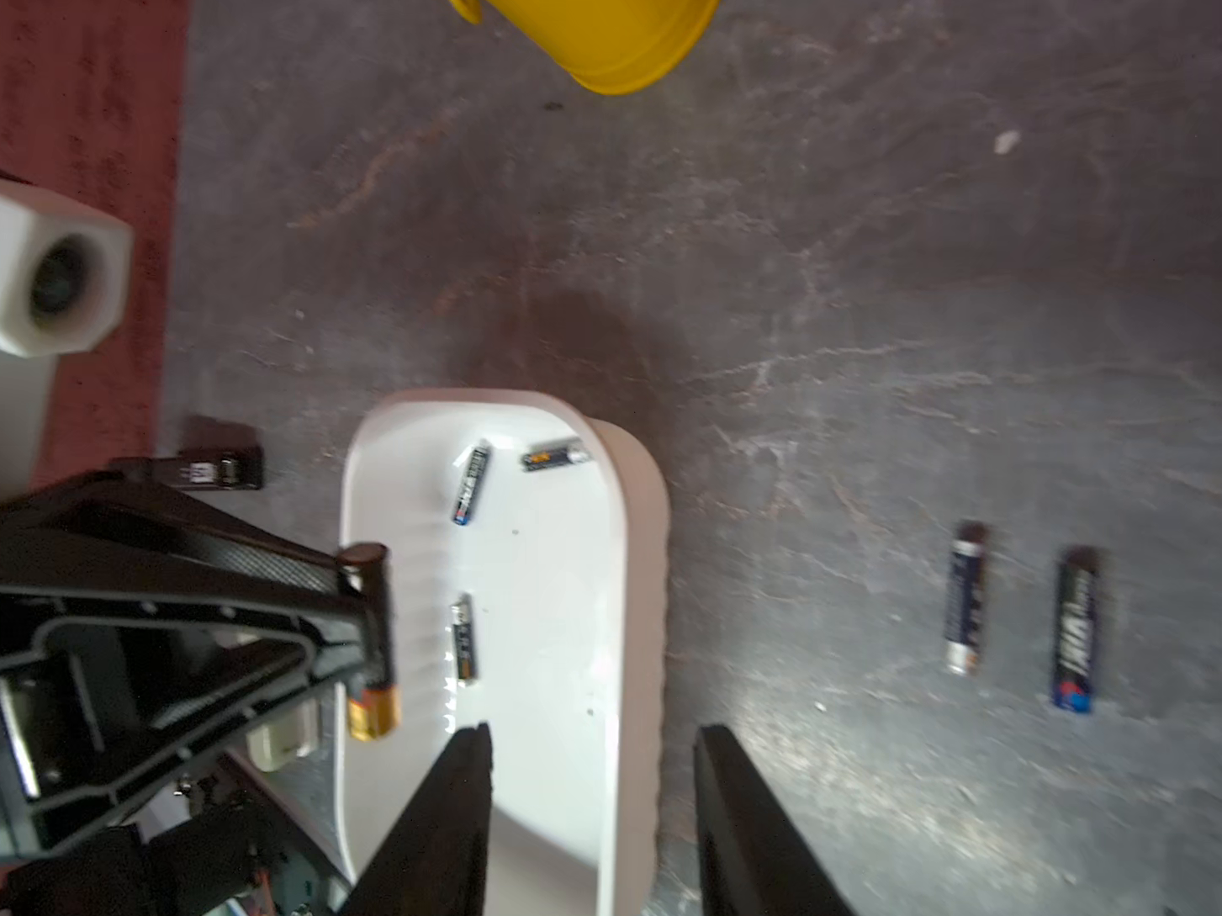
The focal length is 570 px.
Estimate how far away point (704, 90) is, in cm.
25.1
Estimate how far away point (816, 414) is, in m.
0.225
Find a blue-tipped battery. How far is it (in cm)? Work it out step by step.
Location: (484, 452)
Edge pixels: (459, 524), (483, 441)
Apparent size = sqrt((483 - 459)^2 + (524 - 441)^2) = 86 px
Actual size: about 4.5 cm
Distance = focal length * actual size / apparent size = 570 * 4.5 / 86 = 29.8 cm
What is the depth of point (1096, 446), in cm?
17.9
